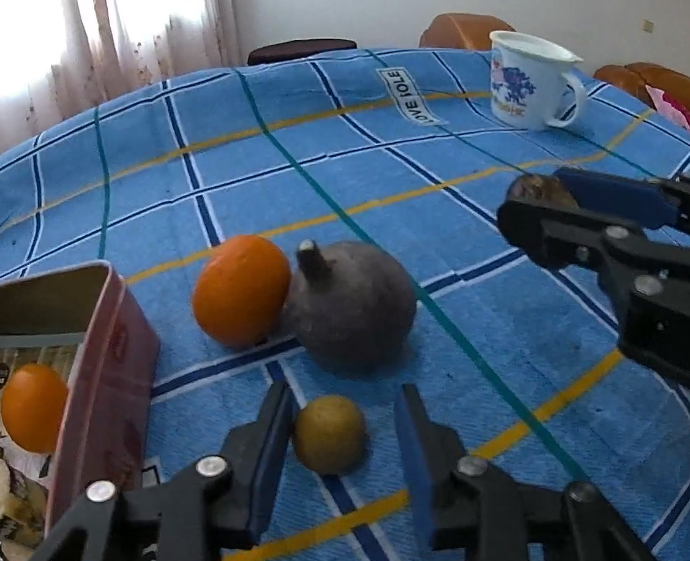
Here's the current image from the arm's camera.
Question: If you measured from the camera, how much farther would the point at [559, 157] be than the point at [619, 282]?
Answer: ~22.7 cm

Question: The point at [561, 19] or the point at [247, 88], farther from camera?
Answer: The point at [561, 19]

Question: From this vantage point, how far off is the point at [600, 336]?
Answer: ~15.1 cm

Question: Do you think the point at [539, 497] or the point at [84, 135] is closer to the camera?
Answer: The point at [539, 497]

